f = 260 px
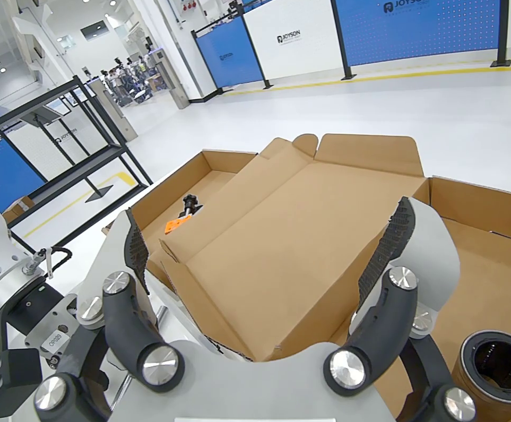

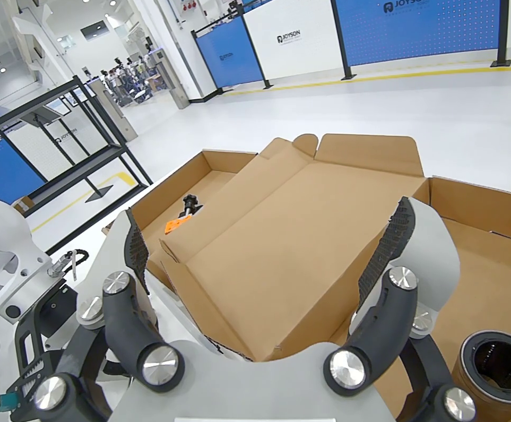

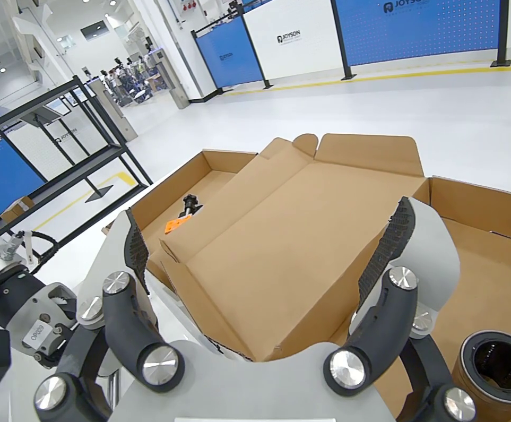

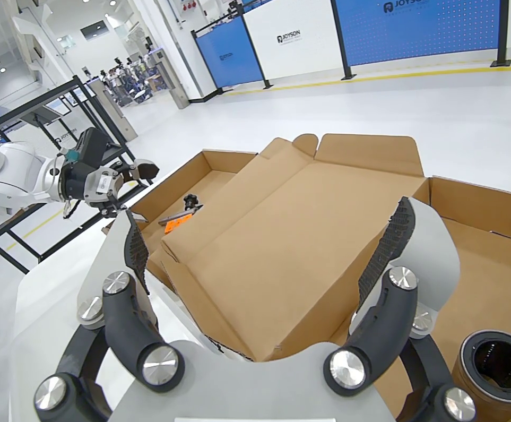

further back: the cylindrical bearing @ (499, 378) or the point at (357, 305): the point at (357, 305)
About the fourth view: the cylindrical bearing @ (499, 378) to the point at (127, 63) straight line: 6.6 m
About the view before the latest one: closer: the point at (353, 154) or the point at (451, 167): the point at (353, 154)
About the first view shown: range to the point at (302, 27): 2.7 m
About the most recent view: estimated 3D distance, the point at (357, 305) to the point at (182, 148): 3.1 m
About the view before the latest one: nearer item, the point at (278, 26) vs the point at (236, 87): the point at (278, 26)
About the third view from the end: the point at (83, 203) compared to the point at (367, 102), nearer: the point at (367, 102)
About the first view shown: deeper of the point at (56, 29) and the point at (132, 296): the point at (56, 29)
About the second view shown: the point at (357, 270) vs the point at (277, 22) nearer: the point at (357, 270)
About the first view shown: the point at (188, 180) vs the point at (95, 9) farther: the point at (95, 9)
